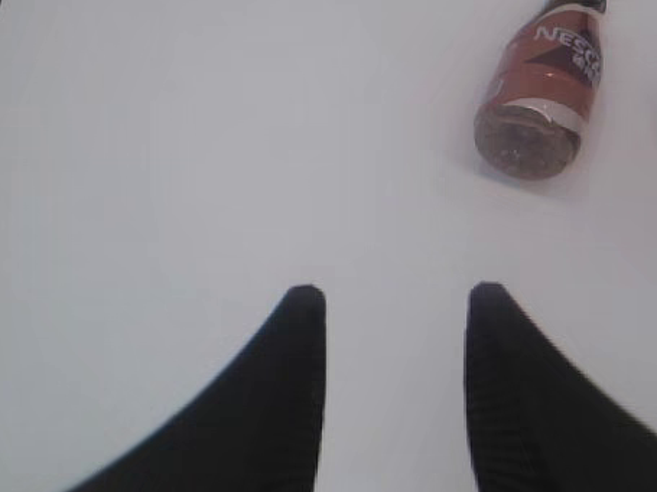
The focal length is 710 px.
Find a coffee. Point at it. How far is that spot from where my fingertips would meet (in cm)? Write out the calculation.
Where the fingertips would meet: pixel (396, 336), depth ≈ 12.0 cm
Coffee: pixel (545, 71), depth ≈ 38.2 cm
Forward = object depth - fingertip depth = 38.2 - 12.0 = 26.2 cm
Right of the fingertips ≈ 8.5 cm
Down from the fingertips ≈ -7.4 cm
Straight-line distance = √(forward² + right² + down²) = √(26.2² + 8.5² + (-7.4)²) = 28.5 cm
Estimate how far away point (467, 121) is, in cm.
44.1
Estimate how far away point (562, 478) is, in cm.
6.7
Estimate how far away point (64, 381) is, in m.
0.354
